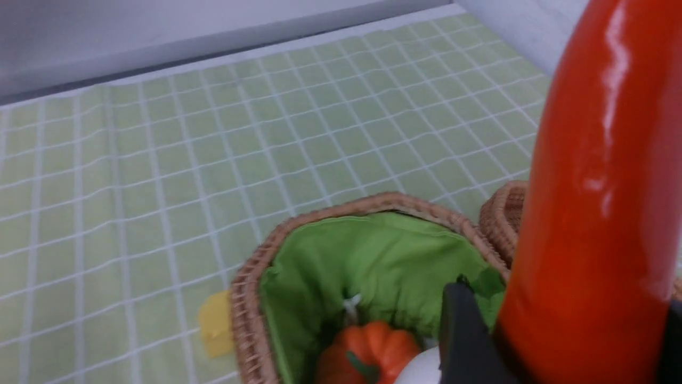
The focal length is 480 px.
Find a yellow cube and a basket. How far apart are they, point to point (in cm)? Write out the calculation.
Yellow cube: pixel (214, 311), depth ≈ 37.1 cm
Basket: pixel (249, 326), depth ≈ 27.3 cm
Difference across the image ≈ 5.0 cm
Depth difference = 37.1 − 27.3 = 9.8 cm
Distance = √(difference across the image² + depth difference²) = √(5.0² + 9.8²) = 11.0 cm
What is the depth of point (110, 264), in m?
0.442
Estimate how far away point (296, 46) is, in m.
0.703
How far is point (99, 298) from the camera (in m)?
0.418
